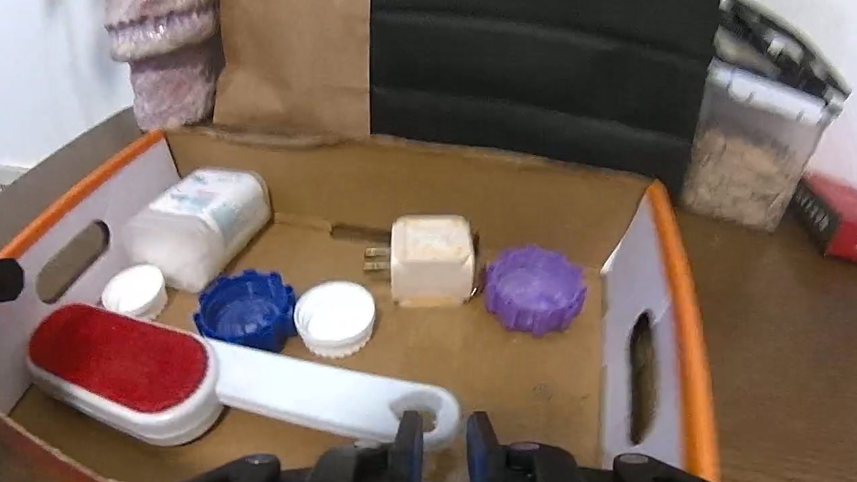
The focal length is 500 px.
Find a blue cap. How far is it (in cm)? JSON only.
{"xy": [245, 310], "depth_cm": 24.4}
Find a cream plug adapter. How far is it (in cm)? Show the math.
Location: (433, 257)
Endpoints: (420, 216), (420, 306)
Size in pixels = 306 − 216 = 90 px
Actual size ≈ 5.0 cm
Distance = focal length × actual size / size in pixels = 500 × 5.0 / 90 = 27.8 cm
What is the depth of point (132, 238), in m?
0.264
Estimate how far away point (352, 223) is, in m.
0.320
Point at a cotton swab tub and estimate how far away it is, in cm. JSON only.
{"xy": [198, 230], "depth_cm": 26.2}
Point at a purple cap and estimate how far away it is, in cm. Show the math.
Location: (535, 297)
Endpoints: (483, 279), (583, 302)
Size in pixels = √((583 − 483)² + (302 − 279)²) = 103 px
Actual size ≈ 5.4 cm
Distance = focal length × actual size / size in pixels = 500 × 5.4 / 103 = 26.2 cm
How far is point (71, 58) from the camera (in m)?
0.570
